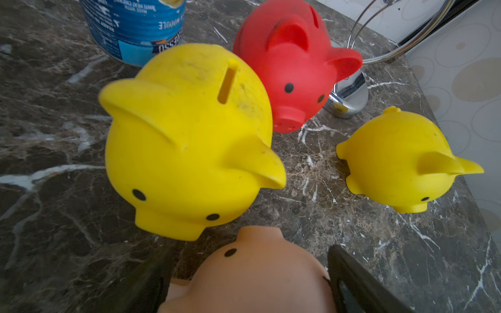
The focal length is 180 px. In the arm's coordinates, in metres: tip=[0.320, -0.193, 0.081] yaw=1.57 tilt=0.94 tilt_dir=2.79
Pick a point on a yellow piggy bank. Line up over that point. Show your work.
Yellow piggy bank: pixel (189, 141)
Going straight down, the gripper lands at: (214, 247)
Offset right in the image ~ -0.040 m
Offset up in the image ~ 0.045 m
Image right, in the arm's axes = (cos(yaw), sin(yaw)) = (cos(1.57), sin(1.57)) = (0.001, 1.000)
Image up, in the arm's axes = (-sin(yaw), cos(yaw)) = (-1.000, 0.001)
Move = offset right * image right + offset up * image up = -0.040 * (0.001, 1.000) + 0.045 * (-1.000, 0.001) = (-0.045, -0.040) m
Goal = tip + move = (0.320, -0.193) + (-0.045, -0.040) = (0.275, -0.233) m
Distance to move = sqrt((-0.045)**2 + (-0.040)**2) = 0.060 m
Lined up to begin with (within 0.02 m)? 0.060 >= 0.02, so no
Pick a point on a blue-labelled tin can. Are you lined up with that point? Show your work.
Blue-labelled tin can: pixel (133, 27)
Going straight down, the gripper lands at: (214, 247)
Offset right in the image ~ -0.090 m
Offset up in the image ~ 0.155 m
Image right, in the arm's axes = (cos(yaw), sin(yaw)) = (cos(1.57), sin(1.57)) = (0.001, 1.000)
Image up, in the arm's axes = (-sin(yaw), cos(yaw)) = (-1.000, 0.001)
Move = offset right * image right + offset up * image up = -0.090 * (0.001, 1.000) + 0.155 * (-1.000, 0.001) = (-0.155, -0.090) m
Goal = tip + move = (0.320, -0.193) + (-0.155, -0.090) = (0.165, -0.283) m
Distance to move = sqrt((-0.155)**2 + (-0.090)**2) = 0.179 m
Lined up (within 0.02 m)? 0.179 >= 0.02, so no
